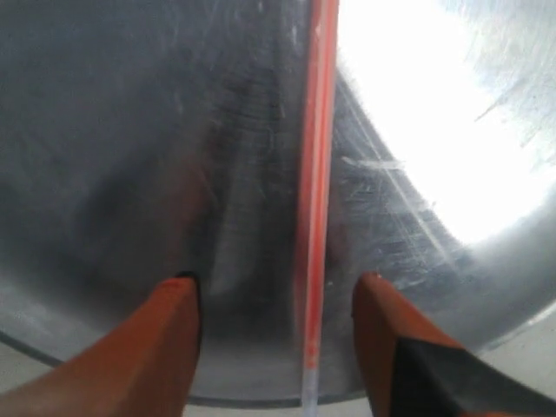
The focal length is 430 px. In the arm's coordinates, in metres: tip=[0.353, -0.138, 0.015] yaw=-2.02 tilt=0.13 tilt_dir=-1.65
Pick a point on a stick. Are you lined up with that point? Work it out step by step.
Stick: at (314, 200)
Going straight down, the gripper lands at: (273, 266)
Offset right in the picture ≈ 0.014 m
Offset up in the picture ≈ 0.022 m
Picture right, in the arm's axes = (cos(yaw), sin(yaw)) = (cos(-2.02), sin(-2.02)) = (-0.434, -0.901)
Picture up, in the arm's axes = (-sin(yaw), cos(yaw)) = (0.901, -0.434)
Move = offset right · picture right + offset up · picture up = 0.014 · (-0.434, -0.901) + 0.022 · (0.901, -0.434) = (0.014, -0.022) m
Goal = tip + move = (0.353, -0.138) + (0.014, -0.022) = (0.367, -0.160) m
Length of the move = √(0.014² + (-0.022)²) = 0.026 m
Lined up (within 0.02 m)? 0.026 ≥ 0.02, so no
